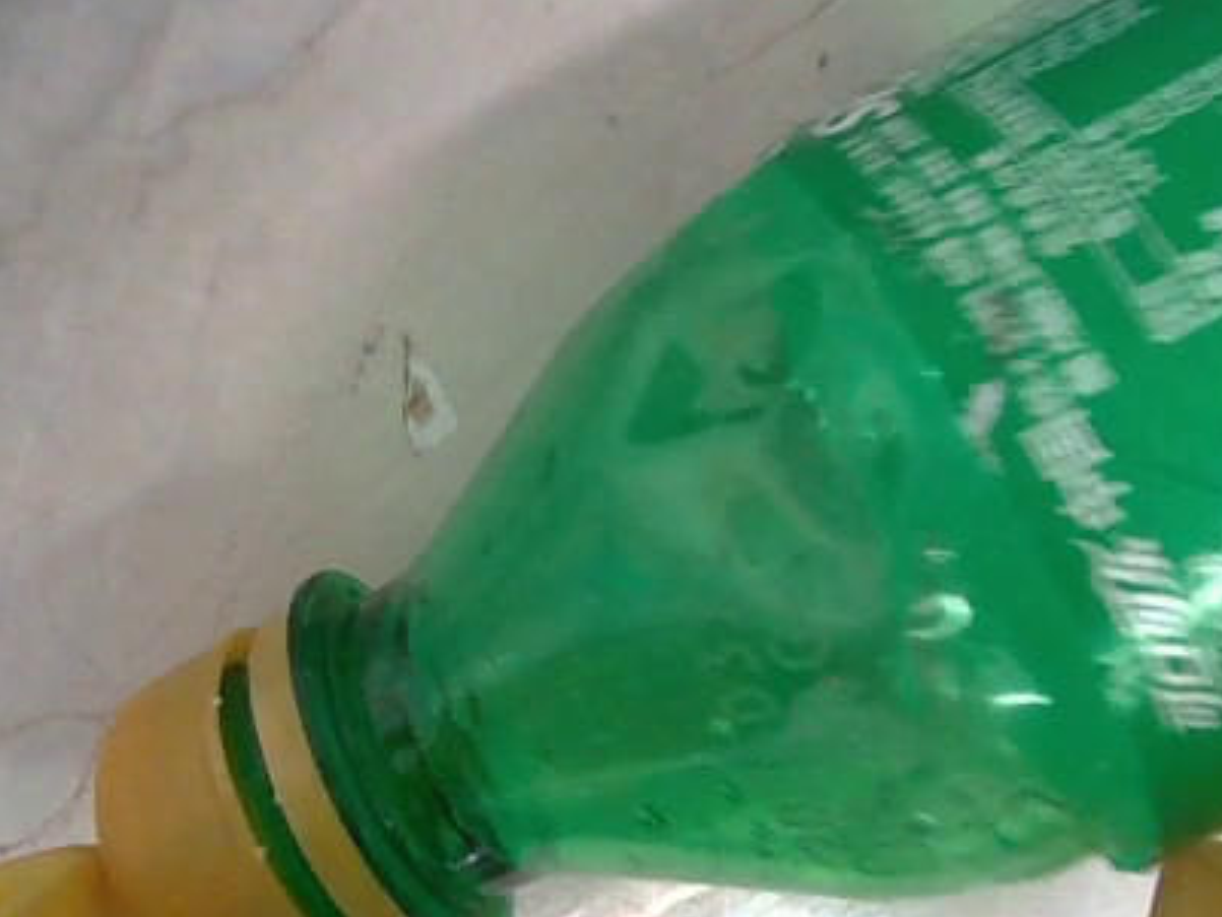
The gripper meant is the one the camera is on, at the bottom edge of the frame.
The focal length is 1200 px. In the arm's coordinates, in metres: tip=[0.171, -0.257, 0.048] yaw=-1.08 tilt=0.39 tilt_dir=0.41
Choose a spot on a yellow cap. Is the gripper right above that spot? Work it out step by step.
Yellow cap: pixel (208, 866)
Going straight down, the gripper lands at: (631, 772)
Gap right in the image ≈ -0.032 m
Gap up in the image ≈ 0.007 m, ignoring height (the point only appears below the landing spot because of the viewpoint)
Image right, in the arm's axes = (cos(yaw), sin(yaw)) = (cos(-1.08), sin(-1.08)) = (0.471, -0.882)
Image up, in the arm's axes = (-sin(yaw), cos(yaw)) = (0.882, 0.471)
Move = gap right × image right + gap up × image up = -0.032 × (0.471, -0.882) + 0.007 × (0.882, 0.471) = (-0.009, 0.032) m
Goal = tip + move = (0.171, -0.257) + (-0.009, 0.032) = (0.162, -0.225) m
Length of the move = √((-0.009)² + 0.032²) = 0.033 m
Lined up (within 0.02 m)? 0.033 ≥ 0.02, so no
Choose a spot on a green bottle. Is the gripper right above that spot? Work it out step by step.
Green bottle: pixel (1116, 440)
Going straight down, the gripper lands at: (631, 772)
Gap right in the image ≈ 0.027 m
Gap up in the image ≈ 0.038 m
Image right, in the arm's axes = (cos(yaw), sin(yaw)) = (cos(-1.08), sin(-1.08)) = (0.471, -0.882)
Image up, in the arm's axes = (-sin(yaw), cos(yaw)) = (0.882, 0.471)
Move = gap right × image right + gap up × image up = 0.027 × (0.471, -0.882) + 0.038 × (0.882, 0.471) = (0.046, -0.006) m
Goal = tip + move = (0.171, -0.257) + (0.046, -0.006) = (0.217, -0.263) m
Length of the move = √(0.046² + (-0.006)²) = 0.046 m
Lined up (within 0.02 m)? 0.046 ≥ 0.02, so no
